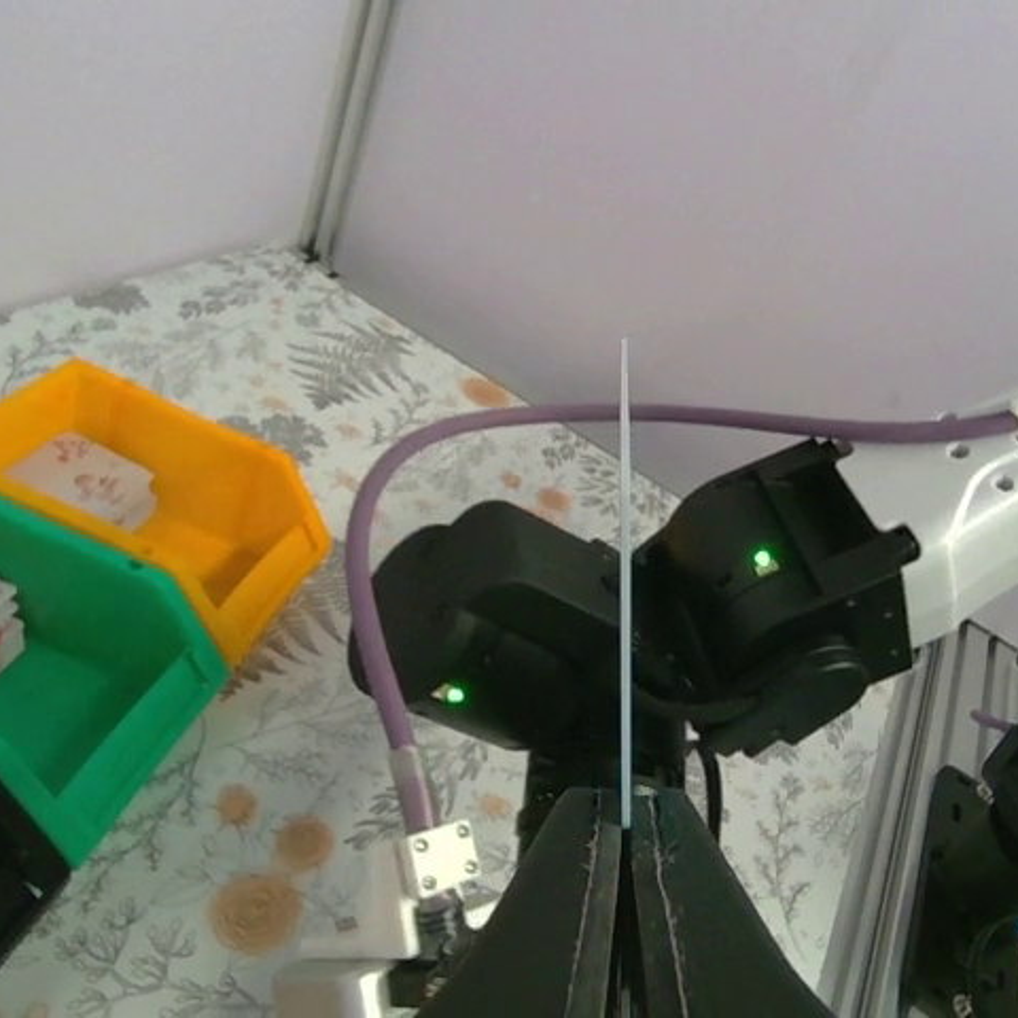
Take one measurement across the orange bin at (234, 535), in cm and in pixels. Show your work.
Real size ~ 18.6 cm
Opposite edges: (8, 394), (297, 584)
Size in the image = sqrt((297 - 8)**2 + (584 - 394)**2) = 346 px
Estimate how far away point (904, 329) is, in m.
0.76
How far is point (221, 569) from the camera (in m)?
0.56
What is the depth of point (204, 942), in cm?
40.2
